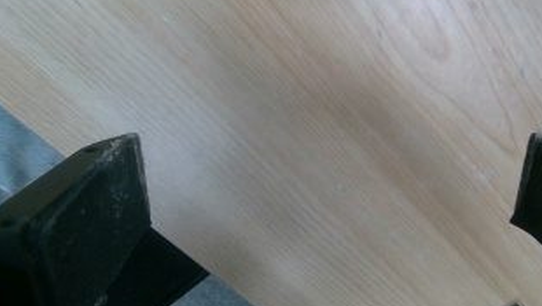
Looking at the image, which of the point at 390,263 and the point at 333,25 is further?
the point at 390,263

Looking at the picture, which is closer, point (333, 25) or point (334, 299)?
point (333, 25)

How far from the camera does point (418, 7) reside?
11.9 cm

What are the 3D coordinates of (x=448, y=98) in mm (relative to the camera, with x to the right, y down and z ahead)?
(64, -19, 129)

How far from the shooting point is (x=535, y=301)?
0.16 meters

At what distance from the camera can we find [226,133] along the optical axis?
0.454ft

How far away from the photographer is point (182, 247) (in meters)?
0.16

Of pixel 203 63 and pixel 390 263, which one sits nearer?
pixel 203 63

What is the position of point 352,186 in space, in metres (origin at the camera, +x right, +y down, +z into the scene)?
(0.031, 0.013, 0.143)

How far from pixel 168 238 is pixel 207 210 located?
0.02 meters

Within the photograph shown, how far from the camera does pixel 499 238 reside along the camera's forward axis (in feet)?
0.49

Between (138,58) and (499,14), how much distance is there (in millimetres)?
122

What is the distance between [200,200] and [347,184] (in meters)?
0.06

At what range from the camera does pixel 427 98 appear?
0.425 ft

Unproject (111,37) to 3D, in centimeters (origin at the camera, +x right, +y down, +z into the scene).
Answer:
(-5.2, -3.8, 12.8)

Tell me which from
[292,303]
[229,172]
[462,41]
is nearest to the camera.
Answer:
[462,41]

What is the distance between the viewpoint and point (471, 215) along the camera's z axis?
5.72 inches

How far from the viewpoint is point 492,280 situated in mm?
156

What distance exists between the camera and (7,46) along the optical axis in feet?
0.43

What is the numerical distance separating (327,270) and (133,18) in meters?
0.12

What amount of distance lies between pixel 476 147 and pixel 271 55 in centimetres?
8.3

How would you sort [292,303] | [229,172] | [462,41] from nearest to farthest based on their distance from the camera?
1. [462,41]
2. [229,172]
3. [292,303]

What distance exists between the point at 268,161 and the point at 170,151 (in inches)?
1.40
